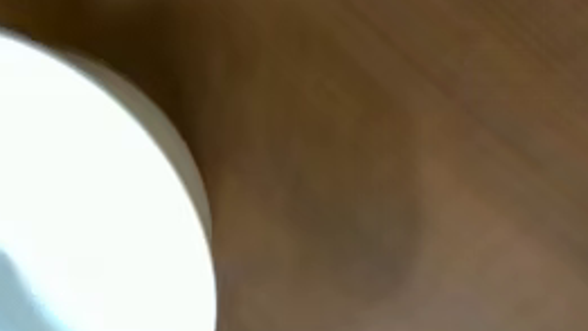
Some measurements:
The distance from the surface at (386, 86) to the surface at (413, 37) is 1.4 centimetres.
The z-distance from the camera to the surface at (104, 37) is 19.9 centimetres.
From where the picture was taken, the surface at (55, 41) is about 20.1 centimetres away.
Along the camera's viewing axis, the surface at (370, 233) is 20.3 centimetres out.
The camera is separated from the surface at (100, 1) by 19.6 centimetres.
